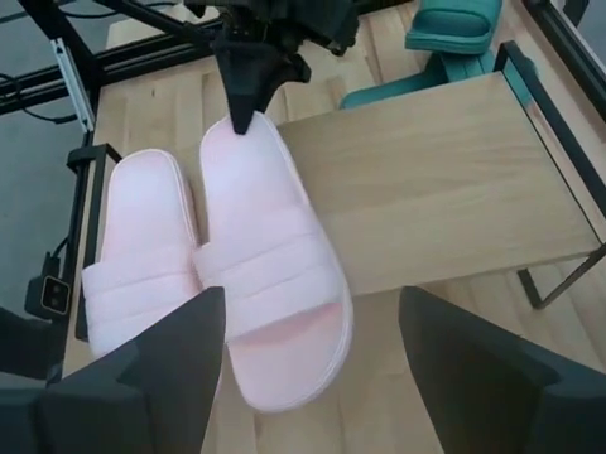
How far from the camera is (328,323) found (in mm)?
285

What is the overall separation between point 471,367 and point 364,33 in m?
0.707

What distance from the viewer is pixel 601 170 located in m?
0.515

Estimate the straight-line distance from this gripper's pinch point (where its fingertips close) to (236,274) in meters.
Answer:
0.196

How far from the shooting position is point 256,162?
0.357m

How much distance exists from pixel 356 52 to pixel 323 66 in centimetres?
5.8

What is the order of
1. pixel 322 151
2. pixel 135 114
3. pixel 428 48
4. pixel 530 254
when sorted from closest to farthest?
pixel 530 254 → pixel 322 151 → pixel 428 48 → pixel 135 114

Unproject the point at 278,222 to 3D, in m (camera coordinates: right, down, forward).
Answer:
(-0.019, -0.003, 0.305)

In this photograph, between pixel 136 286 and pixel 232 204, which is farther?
pixel 232 204

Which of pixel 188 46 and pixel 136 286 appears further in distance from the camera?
pixel 188 46

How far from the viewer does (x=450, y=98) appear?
16.40 inches

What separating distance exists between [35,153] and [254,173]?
2035 millimetres

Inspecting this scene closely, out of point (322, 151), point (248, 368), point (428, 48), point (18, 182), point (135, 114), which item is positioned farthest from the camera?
point (18, 182)

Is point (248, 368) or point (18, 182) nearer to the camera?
point (248, 368)

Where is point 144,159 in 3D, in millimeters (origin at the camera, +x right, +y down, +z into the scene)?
(-155, -66, 391)

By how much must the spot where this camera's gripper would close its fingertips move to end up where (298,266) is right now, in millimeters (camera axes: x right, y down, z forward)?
(-7, 9, 182)

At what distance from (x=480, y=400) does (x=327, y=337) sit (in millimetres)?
212

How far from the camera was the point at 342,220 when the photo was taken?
368mm

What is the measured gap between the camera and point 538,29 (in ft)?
2.091

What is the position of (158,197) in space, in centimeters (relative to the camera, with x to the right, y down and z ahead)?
(-13.4, -2.7, 37.1)

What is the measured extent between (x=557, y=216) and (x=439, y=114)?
0.143 meters

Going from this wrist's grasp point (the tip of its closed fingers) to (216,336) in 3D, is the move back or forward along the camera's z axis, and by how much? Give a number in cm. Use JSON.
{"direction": "back", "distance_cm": 1.9}

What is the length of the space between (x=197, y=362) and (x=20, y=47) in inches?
116.28

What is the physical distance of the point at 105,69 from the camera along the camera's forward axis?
2.421 feet

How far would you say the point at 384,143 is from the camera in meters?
0.403

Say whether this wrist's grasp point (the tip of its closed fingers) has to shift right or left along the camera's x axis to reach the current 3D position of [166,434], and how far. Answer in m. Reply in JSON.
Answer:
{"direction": "left", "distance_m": 0.025}

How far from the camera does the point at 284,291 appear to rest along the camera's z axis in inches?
11.30
